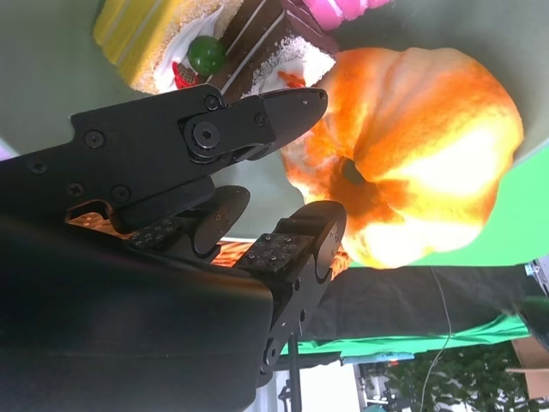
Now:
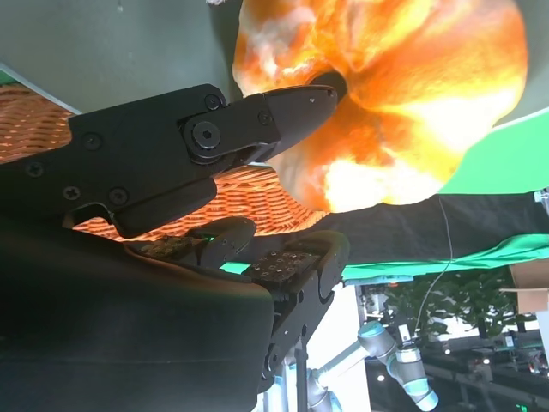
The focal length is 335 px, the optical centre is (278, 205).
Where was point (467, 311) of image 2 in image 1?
[474, 396]
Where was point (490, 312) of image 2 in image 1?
[500, 398]
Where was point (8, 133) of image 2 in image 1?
hidden
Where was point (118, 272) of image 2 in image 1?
on the gripper
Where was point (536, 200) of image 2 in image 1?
[528, 273]
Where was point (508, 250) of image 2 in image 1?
[506, 324]
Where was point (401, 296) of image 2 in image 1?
[403, 378]
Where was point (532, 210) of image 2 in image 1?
[525, 283]
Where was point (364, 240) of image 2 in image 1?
[361, 313]
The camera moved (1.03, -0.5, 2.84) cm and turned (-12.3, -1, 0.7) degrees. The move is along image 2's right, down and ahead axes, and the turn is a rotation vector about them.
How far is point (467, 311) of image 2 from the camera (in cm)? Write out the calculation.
In image 1: (474, 396)
Lens distortion: small
Corrected for the turn = (474, 396) rotated by (12.3, 1, -0.7) degrees = (466, 309)
Parallax in y = 309 - 311 = -2 px, too small to triangulate
Estimated depth ≈ 400.3 cm
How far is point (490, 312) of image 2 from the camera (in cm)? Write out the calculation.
In image 1: (500, 398)
Lens distortion: small
Corrected for the turn = (500, 398) rotated by (12.3, 1, -0.7) degrees = (490, 311)
Parallax in y = 311 - 312 = -1 px, too small to triangulate
Estimated depth ≈ 390.2 cm
